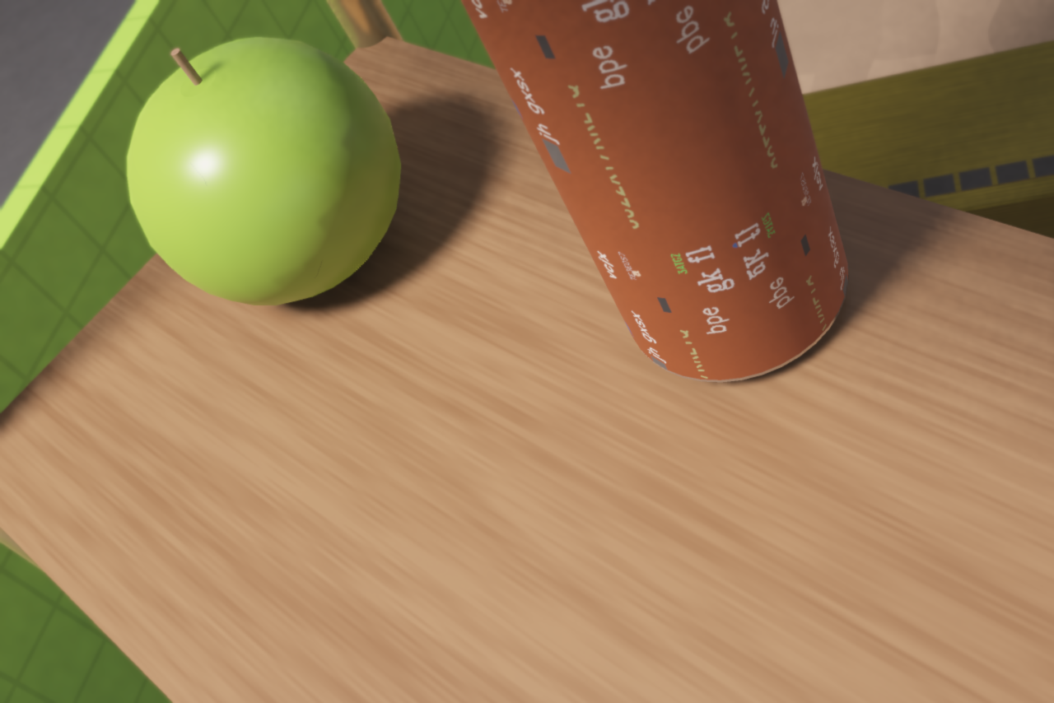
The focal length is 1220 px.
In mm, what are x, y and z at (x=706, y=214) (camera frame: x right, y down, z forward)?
(34, -26, 232)

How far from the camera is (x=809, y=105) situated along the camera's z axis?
29.59 inches

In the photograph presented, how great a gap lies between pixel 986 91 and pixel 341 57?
484mm

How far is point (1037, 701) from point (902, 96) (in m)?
0.571

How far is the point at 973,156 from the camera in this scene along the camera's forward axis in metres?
0.681

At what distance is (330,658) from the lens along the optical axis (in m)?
0.275

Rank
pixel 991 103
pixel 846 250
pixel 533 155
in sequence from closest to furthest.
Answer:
pixel 846 250, pixel 533 155, pixel 991 103

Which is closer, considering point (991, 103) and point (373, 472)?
point (373, 472)

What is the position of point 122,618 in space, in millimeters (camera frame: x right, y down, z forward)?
(-101, 67, 305)

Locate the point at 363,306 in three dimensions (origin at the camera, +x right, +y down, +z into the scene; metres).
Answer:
(-0.045, -0.012, 0.340)

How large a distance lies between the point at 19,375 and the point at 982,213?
518 mm

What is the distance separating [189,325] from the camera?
36.3 cm

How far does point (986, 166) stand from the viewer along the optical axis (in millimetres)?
674

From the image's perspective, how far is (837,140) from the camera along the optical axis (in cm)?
72.6

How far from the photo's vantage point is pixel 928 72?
0.731 meters

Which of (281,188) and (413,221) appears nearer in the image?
(281,188)

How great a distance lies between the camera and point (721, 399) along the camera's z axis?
277mm

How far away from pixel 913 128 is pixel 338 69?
479 mm

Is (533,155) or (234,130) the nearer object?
(234,130)

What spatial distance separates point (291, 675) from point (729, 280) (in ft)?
0.433

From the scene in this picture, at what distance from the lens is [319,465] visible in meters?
0.311

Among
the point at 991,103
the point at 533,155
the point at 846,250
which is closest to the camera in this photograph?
the point at 846,250

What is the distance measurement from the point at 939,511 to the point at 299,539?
15.0 centimetres
